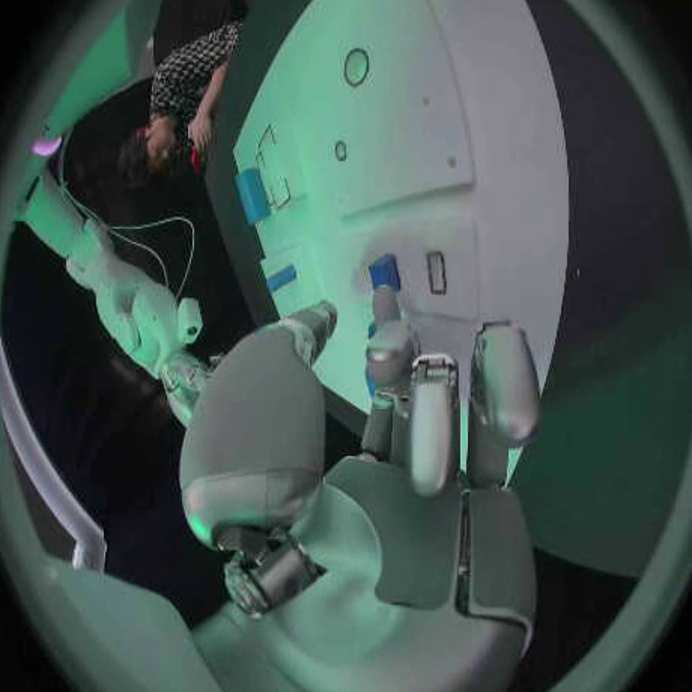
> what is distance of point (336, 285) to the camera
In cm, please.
20.6 centimetres
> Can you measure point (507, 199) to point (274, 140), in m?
0.197 metres
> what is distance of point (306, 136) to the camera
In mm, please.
140 millimetres
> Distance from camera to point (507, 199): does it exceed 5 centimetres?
yes
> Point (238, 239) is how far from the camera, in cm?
39.8 centimetres
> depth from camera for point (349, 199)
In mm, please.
141 millimetres
